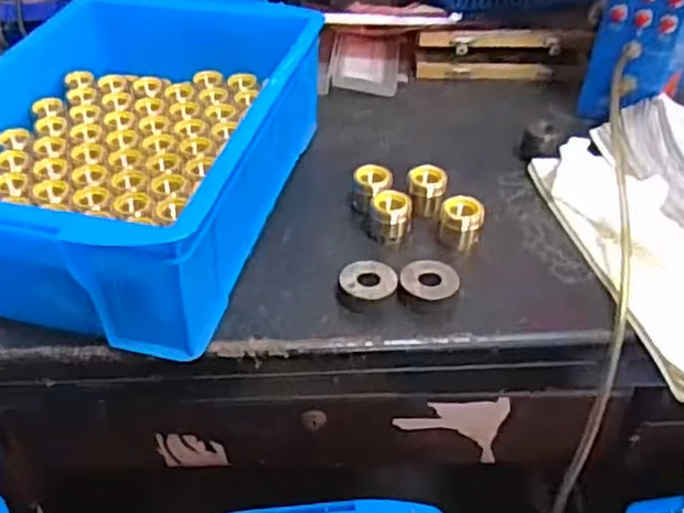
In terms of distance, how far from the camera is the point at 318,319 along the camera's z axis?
49.9 centimetres

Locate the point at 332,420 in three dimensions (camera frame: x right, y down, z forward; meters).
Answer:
(-0.010, 0.151, 0.649)

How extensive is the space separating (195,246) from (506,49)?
47.0cm

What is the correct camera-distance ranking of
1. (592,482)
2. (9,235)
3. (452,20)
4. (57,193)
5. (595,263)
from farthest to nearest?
(452,20) → (592,482) → (595,263) → (57,193) → (9,235)

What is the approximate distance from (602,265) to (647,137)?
0.530 feet

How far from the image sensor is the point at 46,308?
45.7cm

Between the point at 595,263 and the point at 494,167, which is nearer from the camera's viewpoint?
the point at 595,263

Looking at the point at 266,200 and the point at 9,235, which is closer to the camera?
the point at 9,235

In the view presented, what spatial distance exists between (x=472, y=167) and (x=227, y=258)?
0.254 meters

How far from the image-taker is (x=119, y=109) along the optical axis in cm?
59.3

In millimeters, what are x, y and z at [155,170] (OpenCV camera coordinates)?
(-140, -64, 521)

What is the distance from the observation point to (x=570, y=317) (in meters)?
0.506

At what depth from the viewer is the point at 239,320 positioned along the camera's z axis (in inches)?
19.45

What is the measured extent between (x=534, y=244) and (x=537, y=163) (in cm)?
9.3

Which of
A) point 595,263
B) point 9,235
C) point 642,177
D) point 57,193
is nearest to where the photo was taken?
point 9,235

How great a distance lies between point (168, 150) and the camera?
1.783 feet

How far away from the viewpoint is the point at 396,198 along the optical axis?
22.04 inches

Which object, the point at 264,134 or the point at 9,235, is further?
the point at 264,134

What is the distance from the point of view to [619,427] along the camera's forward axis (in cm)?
67.8

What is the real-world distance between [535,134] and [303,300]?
0.268 meters

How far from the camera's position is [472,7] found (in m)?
0.897

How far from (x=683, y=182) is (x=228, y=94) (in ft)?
1.222

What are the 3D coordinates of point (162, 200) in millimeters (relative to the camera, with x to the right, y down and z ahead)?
(-126, -39, 491)
